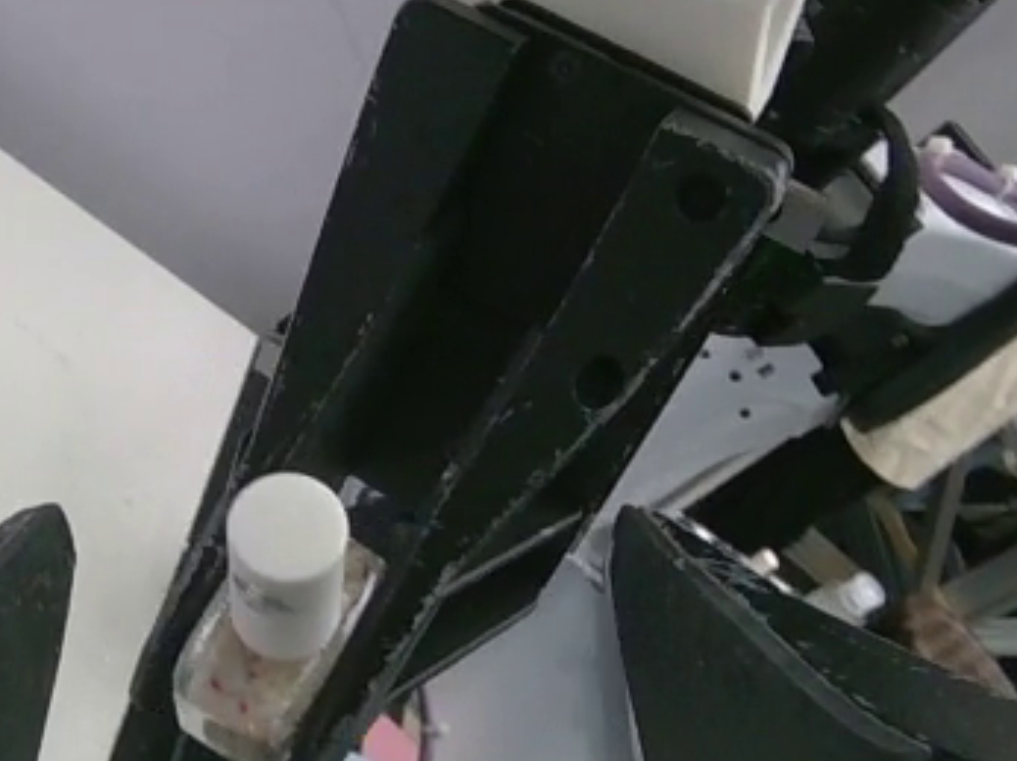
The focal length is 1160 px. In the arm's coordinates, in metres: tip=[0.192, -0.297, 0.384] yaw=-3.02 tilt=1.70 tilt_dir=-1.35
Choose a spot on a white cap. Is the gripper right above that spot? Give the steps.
White cap: at (289, 527)
Where the gripper would land: (322, 545)
Gap right in the picture ≈ -0.004 m
Gap up in the picture ≈ 0.001 m
Picture right, in the arm's axes = (cos(yaw), sin(yaw)) = (cos(-3.02), sin(-3.02)) = (-0.993, -0.121)
Picture up, in the arm's axes = (-sin(yaw), cos(yaw)) = (0.121, -0.993)
Move = gap right × picture right + gap up × picture up = -0.004 × (-0.993, -0.121) + 0.001 × (0.121, -0.993) = (0.004, -0.001) m
Target = tip + move = (0.192, -0.297) + (0.004, -0.001) = (0.196, -0.298) m
Distance to move = √(0.004² + (-0.001)²) = 0.004 m
Lined up (within 0.02 m)? 0.004 < 0.02, so yes
